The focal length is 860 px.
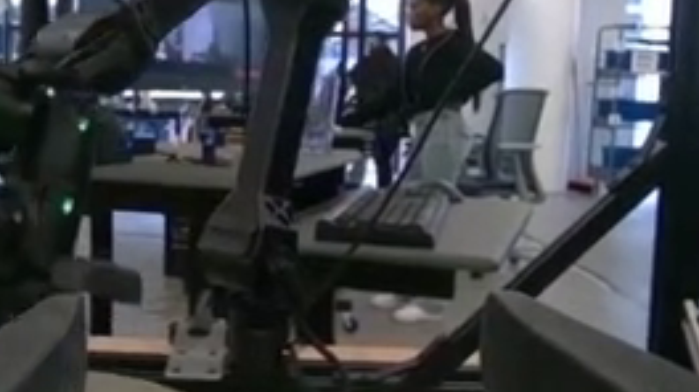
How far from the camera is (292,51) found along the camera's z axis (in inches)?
29.20

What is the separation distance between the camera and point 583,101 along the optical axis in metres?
5.571

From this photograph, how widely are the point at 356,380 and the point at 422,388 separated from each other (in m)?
0.061

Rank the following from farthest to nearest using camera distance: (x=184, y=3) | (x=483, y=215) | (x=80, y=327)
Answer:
(x=483, y=215), (x=184, y=3), (x=80, y=327)

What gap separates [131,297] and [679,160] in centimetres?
49.0

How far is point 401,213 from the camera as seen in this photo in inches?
52.49

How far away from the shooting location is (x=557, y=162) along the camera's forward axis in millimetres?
5589

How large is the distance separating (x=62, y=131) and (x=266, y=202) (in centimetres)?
21.9

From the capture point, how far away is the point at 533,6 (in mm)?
5508

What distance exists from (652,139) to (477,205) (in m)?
0.819

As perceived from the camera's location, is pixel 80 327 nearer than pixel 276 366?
Yes

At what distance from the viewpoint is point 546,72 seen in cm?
556.2

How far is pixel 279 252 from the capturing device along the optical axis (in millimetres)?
747

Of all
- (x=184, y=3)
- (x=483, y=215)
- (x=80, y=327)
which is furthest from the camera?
(x=483, y=215)

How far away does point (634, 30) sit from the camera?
216.52 inches

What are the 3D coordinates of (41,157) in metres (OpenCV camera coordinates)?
(-0.213, -0.026, 0.566)

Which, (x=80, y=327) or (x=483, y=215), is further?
(x=483, y=215)

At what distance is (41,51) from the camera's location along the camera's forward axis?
0.576 m

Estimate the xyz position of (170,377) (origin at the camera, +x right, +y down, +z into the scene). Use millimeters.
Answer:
(-161, 163, 753)

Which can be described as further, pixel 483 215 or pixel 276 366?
pixel 483 215

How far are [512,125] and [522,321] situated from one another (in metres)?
5.303

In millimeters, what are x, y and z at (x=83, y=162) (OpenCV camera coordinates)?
(-187, -23, 581)

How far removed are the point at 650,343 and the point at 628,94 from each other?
16.249ft
